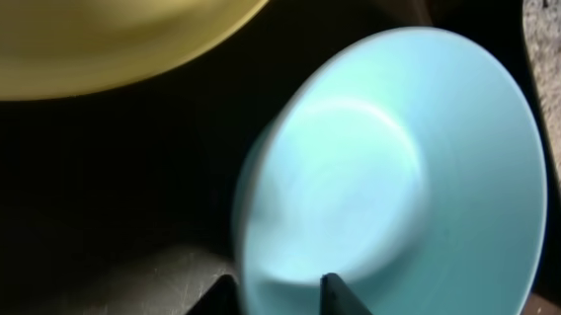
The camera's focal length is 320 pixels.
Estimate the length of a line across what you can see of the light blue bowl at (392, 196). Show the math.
Actual size ≈ 11.3 cm
Opposite edges: (237, 191), (545, 191)
Apparent size = 545 − 237 = 308 px
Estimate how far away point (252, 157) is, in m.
0.120
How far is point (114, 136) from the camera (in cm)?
10.3
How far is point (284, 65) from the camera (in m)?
0.124
